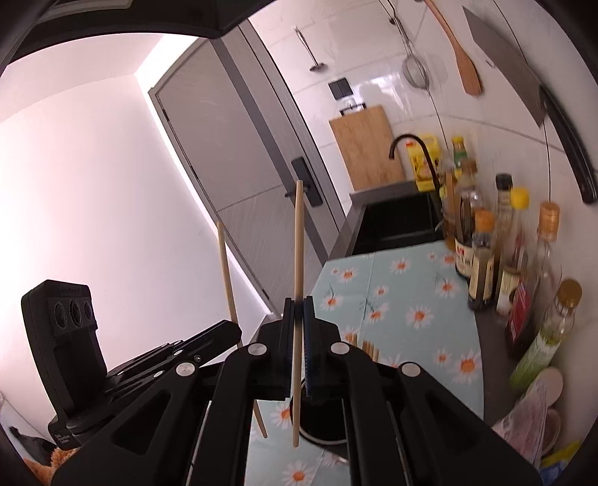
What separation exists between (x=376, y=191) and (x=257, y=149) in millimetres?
678

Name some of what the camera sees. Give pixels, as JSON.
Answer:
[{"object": "cup", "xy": [321, 424]}]

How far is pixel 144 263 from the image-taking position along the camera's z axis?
1175mm

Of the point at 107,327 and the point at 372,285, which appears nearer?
the point at 372,285

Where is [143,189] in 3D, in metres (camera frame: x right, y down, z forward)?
(-0.979, -0.377, 1.196)

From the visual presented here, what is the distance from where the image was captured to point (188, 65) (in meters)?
0.959

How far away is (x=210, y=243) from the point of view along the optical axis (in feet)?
5.280

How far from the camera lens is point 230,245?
1.684m

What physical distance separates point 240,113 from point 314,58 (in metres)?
0.506

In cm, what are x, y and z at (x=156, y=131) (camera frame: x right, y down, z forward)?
(-100.6, -83.7, 125.5)

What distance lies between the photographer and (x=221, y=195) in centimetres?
146.1

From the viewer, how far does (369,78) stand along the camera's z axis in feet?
2.469

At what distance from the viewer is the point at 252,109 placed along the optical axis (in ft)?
3.424

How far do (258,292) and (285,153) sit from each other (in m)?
1.176

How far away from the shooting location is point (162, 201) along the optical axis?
1.317 m

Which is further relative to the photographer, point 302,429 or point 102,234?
point 102,234

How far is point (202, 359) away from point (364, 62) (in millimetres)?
1104
